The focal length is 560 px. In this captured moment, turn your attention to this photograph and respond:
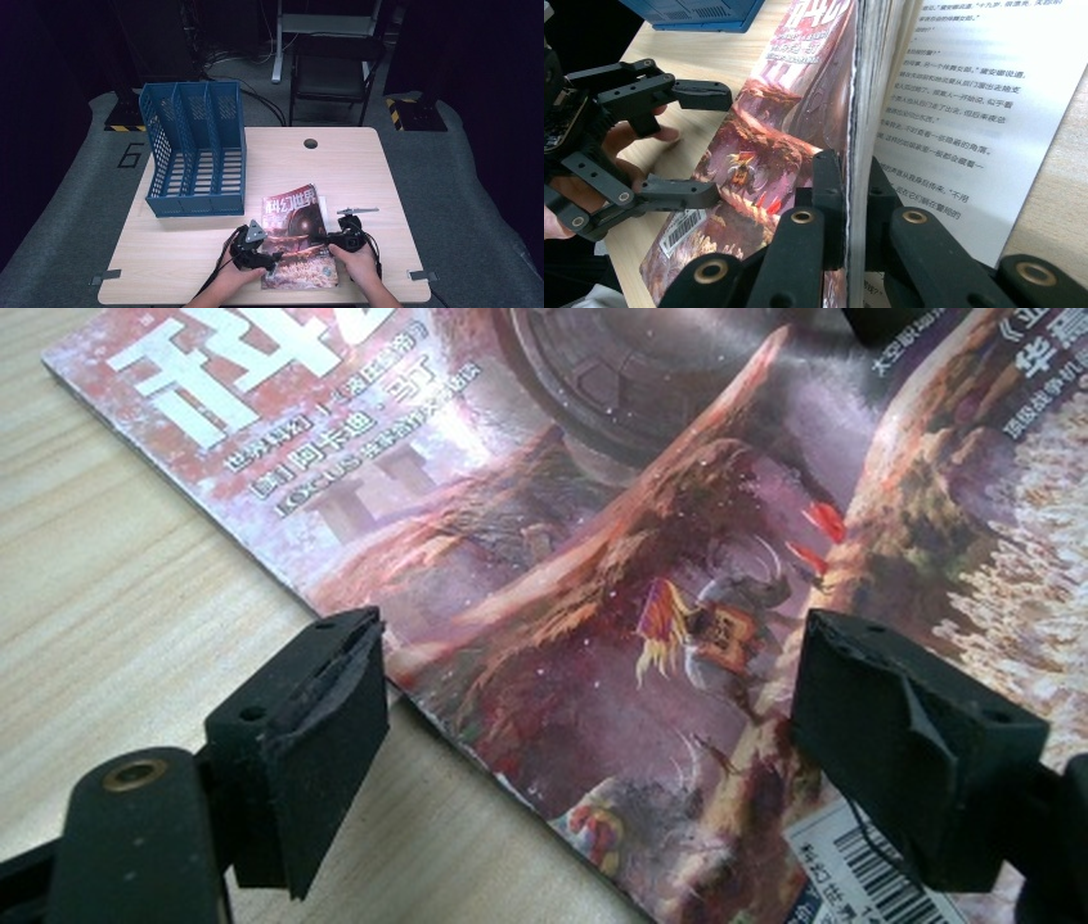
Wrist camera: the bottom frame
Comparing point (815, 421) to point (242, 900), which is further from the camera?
point (815, 421)

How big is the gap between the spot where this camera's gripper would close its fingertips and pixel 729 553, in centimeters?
3.9

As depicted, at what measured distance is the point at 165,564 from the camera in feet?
0.38

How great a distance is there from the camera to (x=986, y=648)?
0.12 meters

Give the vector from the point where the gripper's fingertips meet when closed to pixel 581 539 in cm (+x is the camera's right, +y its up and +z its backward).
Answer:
(-0.1, 2.4, -0.7)

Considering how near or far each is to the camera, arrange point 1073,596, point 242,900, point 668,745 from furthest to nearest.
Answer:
point 1073,596
point 668,745
point 242,900

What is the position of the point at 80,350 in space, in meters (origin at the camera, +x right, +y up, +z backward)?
(-0.120, 0.069, -0.143)

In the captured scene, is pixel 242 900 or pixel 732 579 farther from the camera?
pixel 732 579

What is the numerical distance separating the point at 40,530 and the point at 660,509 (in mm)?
134

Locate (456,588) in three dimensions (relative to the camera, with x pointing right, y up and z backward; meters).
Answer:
(-0.018, 0.006, -0.113)

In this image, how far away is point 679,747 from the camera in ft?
0.33

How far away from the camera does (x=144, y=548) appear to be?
0.12 metres

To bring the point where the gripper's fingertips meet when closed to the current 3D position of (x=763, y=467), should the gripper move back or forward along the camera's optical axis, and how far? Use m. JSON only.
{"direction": "forward", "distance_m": 0.021}

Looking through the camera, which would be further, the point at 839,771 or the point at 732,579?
the point at 732,579

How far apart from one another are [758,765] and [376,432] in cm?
11.0

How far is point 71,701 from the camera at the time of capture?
100mm

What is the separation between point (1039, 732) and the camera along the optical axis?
0.06 meters

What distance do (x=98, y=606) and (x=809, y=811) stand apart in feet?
0.46

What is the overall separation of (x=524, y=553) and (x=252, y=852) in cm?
7.5

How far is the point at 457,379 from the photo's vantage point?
5.49 inches

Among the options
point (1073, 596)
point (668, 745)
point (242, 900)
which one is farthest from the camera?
point (1073, 596)

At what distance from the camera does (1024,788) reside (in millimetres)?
61

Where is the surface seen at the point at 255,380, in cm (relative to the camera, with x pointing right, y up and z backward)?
(-7.1, 5.8, -13.7)

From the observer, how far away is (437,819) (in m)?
0.10

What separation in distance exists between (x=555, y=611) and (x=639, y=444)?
0.169 ft

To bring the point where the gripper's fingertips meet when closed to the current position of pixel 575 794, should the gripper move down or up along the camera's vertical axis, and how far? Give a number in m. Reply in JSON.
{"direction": "down", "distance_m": 0.023}

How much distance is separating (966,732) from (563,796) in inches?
2.27
